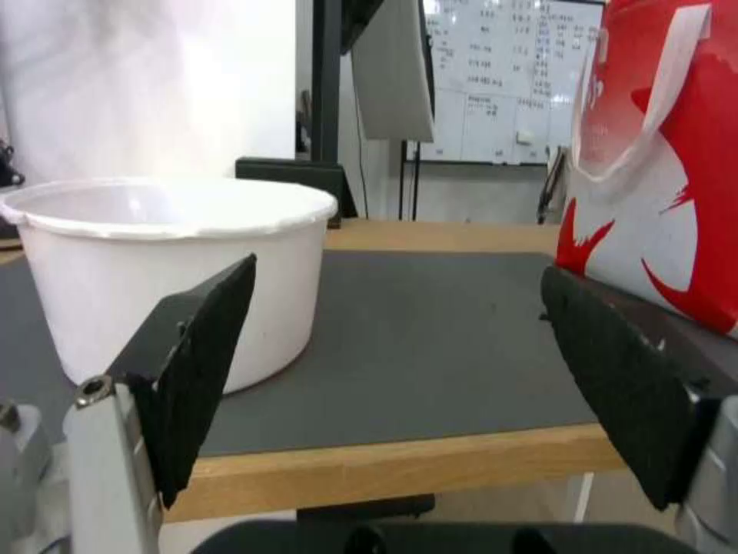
The real-world distance between the point at <120, 409> and the point at <270, 428> is approximately 18.7 cm.
The distance of the point at <158, 45> from the point at <616, 152> is about 80.3 cm.
The point at <616, 402> lies at a distance from the point at <447, 318> of about 31.7 cm.
The camera is separated from the point at <447, 318> by 41.2 cm.
The z-distance from the camera to the point at <616, 402> is 9.6 cm.
The point at <120, 409> appears at a camera distance of 7.3 cm.
